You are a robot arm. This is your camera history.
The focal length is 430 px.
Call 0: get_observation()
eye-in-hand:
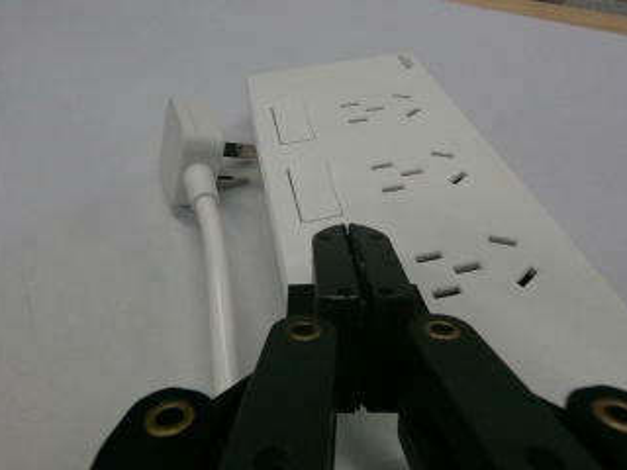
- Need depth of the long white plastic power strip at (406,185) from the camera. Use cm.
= 14.5
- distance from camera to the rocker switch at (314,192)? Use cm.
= 14.4
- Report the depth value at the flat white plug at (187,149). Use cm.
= 15.5
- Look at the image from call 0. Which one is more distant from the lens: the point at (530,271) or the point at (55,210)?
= point at (55,210)
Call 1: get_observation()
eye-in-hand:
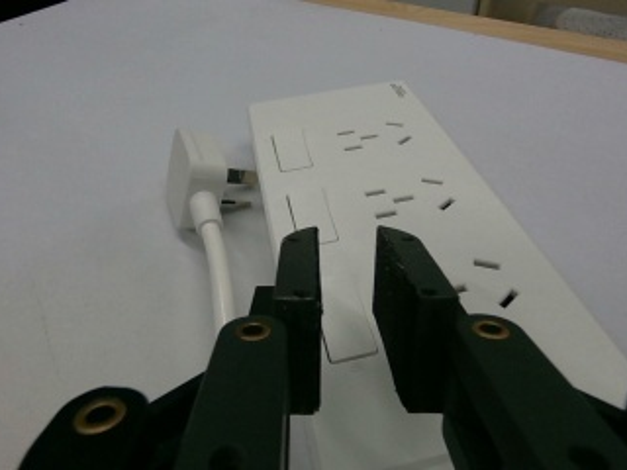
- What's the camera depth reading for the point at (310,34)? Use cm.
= 34.3
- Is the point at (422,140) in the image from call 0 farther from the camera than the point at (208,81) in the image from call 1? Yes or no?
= no
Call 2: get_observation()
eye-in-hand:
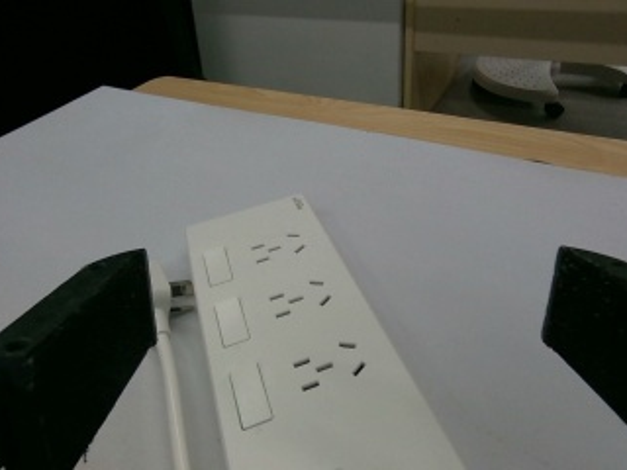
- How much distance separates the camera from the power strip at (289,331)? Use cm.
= 21.1
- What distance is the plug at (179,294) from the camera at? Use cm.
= 25.0
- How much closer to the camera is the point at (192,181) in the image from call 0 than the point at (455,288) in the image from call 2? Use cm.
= 9.9
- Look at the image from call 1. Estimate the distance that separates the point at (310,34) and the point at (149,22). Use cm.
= 15.9
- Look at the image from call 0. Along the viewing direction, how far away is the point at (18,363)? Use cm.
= 13.3
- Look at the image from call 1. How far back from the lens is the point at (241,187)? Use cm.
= 20.5
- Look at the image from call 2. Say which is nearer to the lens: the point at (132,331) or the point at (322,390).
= point at (132,331)
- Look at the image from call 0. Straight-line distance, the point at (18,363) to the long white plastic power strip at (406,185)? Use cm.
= 13.8
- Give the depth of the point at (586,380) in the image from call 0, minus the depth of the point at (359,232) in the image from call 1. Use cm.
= -5.3
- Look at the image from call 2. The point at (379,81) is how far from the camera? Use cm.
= 145.2
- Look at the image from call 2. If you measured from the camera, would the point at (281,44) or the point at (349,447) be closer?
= point at (349,447)
